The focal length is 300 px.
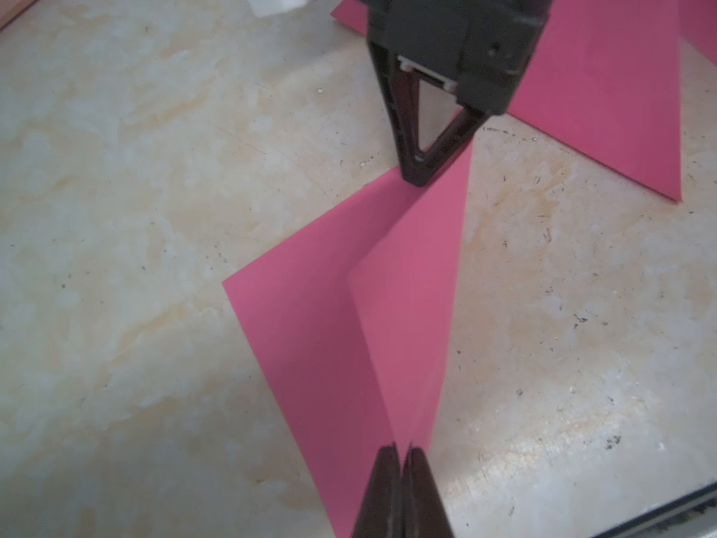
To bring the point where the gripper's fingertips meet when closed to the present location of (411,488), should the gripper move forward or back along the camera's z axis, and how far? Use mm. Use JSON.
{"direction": "back", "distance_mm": 23}

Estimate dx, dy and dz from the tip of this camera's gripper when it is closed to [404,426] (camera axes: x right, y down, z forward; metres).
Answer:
(0.016, 0.027, 0.067)

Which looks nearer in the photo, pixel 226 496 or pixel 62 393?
pixel 226 496

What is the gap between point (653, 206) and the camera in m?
0.16

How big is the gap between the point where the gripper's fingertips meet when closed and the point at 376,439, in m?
0.08

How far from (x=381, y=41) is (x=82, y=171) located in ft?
0.77

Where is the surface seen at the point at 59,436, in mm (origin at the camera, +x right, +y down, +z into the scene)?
(-178, 95, 196)

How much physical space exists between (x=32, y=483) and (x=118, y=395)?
66mm

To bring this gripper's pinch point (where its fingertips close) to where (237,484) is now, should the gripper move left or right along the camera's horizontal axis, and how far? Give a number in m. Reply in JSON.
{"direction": "left", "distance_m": 0.077}

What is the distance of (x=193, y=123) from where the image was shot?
22.5 cm

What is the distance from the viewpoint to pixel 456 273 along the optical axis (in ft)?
0.57

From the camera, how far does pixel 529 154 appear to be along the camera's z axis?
0.18 metres

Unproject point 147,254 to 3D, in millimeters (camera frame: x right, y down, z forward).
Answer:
(-135, -8, 211)

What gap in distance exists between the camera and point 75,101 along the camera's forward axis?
0.808 ft

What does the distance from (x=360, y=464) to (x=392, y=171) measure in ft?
0.53

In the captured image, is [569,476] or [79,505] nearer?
[569,476]

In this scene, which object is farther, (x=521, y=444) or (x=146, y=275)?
(x=146, y=275)

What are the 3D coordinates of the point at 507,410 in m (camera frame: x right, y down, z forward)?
(0.081, 0.072, 0.154)

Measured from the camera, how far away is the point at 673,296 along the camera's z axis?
150 mm

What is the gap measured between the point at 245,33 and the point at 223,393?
0.23 m

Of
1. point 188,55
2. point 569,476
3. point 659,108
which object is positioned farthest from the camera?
point 188,55

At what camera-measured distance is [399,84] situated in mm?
138

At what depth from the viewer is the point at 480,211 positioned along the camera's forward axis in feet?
0.58

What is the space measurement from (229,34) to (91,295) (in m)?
0.19

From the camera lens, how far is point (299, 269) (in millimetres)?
190

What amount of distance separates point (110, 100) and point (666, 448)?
40.6 centimetres

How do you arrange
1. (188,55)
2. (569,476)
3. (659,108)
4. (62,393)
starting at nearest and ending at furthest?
(569,476) → (659,108) → (62,393) → (188,55)
